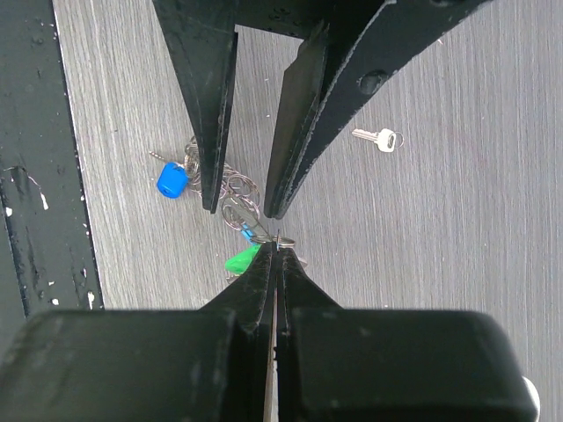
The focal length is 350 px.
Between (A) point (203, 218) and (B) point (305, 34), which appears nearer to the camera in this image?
(B) point (305, 34)

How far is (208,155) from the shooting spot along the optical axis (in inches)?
4.86

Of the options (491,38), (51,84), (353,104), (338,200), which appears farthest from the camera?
(491,38)

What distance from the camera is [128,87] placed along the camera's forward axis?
30.0cm

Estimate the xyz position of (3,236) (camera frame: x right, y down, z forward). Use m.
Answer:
(-0.231, 0.021, 0.282)

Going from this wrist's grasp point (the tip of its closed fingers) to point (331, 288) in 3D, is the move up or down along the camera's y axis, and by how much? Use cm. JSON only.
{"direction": "down", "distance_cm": 6.7}

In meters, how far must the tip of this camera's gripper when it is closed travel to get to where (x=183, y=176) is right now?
0.188

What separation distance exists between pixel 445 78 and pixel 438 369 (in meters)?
0.425

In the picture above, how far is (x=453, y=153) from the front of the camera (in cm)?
39.8

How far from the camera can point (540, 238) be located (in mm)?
447

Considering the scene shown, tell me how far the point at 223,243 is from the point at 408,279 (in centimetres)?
21.8

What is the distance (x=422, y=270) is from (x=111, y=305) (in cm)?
33.4

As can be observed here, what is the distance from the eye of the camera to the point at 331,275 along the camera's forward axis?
37.1 cm

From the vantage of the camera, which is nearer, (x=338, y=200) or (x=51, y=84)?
(x=51, y=84)

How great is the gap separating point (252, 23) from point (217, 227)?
22.3 cm

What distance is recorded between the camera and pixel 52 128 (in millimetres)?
287

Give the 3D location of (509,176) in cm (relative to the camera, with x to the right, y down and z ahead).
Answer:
(28.1, -4.3, 42.3)

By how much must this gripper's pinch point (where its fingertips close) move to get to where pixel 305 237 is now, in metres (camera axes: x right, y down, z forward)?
(0.026, 0.010, 0.210)

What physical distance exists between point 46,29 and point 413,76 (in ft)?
1.145

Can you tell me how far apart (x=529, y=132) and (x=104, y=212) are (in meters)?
0.491

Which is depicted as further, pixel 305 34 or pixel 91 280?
pixel 91 280

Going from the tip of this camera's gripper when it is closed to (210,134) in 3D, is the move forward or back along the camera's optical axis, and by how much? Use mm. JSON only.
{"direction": "back", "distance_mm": 34}

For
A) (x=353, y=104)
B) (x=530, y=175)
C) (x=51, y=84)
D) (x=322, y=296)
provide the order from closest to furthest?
(x=322, y=296)
(x=353, y=104)
(x=51, y=84)
(x=530, y=175)

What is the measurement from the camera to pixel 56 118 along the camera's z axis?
0.287 meters

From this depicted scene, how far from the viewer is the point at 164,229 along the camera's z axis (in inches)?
12.61

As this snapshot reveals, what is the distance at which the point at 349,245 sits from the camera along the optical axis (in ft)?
1.227

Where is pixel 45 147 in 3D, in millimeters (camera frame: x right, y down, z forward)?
(-200, -54, 287)
